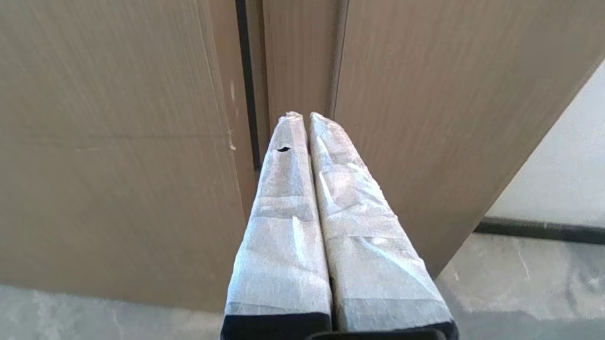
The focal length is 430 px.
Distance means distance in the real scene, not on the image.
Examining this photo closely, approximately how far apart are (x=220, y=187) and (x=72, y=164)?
5.43 inches

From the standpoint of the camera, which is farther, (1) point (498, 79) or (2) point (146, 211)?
(2) point (146, 211)

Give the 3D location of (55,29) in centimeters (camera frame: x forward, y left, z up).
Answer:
(25.8, 15.6, 8.9)

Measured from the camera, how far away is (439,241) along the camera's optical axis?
564 mm

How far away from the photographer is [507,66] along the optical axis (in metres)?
0.327

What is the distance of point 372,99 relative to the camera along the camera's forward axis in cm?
36.6

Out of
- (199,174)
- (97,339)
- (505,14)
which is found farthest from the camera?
(97,339)

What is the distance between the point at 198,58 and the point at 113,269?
439 millimetres

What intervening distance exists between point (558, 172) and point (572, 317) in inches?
10.06

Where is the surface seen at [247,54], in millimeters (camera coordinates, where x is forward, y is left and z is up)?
(336, 44, 92)

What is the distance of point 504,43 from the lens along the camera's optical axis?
312 millimetres

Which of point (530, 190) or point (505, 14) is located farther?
point (530, 190)

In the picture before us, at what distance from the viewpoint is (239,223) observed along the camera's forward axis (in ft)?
1.451

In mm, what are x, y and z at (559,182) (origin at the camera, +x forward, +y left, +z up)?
(718, -406, -18)

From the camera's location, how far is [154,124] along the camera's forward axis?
1.059 feet

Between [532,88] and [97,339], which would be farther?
[97,339]

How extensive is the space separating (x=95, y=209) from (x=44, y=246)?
16.9 cm

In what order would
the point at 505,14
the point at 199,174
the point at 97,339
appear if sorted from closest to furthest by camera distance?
the point at 505,14
the point at 199,174
the point at 97,339

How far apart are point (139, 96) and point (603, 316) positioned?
82.3 centimetres

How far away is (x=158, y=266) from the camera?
563 millimetres

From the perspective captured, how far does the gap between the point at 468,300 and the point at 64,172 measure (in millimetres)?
671

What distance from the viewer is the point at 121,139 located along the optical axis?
342 millimetres

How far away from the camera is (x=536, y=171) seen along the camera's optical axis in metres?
0.699
